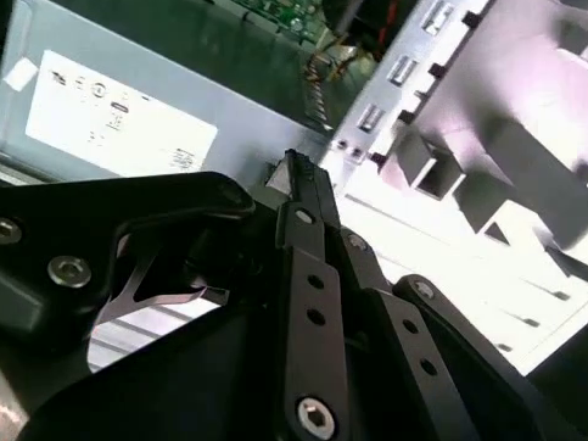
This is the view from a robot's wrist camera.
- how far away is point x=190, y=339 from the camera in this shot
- Its depth is about 0.078 metres.
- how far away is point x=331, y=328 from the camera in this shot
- Its depth is about 0.086 metres.
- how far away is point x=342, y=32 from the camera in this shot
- Its depth is about 0.189 metres.
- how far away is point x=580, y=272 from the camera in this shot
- Its depth is about 0.417 metres.
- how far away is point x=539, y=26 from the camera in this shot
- Its depth is about 0.334 metres.
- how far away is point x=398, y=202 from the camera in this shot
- Its depth is about 0.414 metres.
